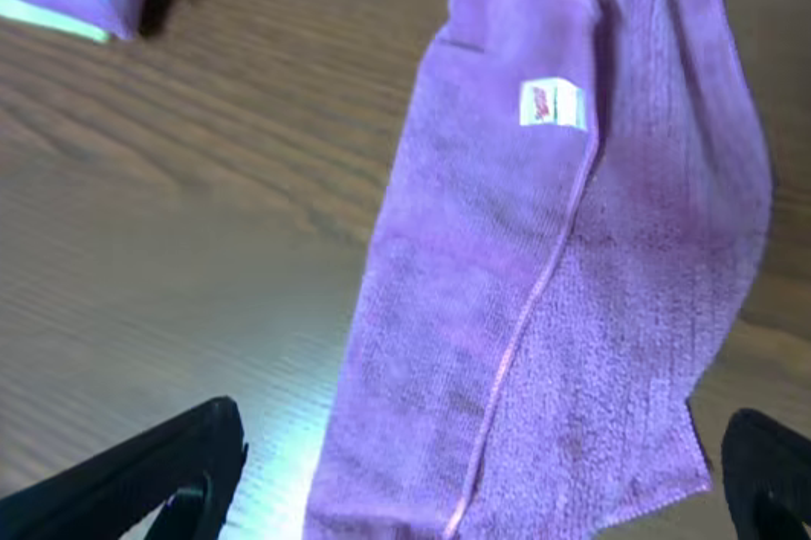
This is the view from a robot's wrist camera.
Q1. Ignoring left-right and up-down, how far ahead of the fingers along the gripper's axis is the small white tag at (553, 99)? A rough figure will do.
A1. 19 cm

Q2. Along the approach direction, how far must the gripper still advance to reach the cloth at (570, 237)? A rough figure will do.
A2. 16 cm

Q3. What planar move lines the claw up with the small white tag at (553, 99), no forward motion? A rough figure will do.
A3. right by 4 cm, up by 4 cm

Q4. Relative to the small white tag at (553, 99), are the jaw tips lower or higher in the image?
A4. lower

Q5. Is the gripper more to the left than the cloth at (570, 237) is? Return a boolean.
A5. true

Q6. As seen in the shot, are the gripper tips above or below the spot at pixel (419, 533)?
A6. above

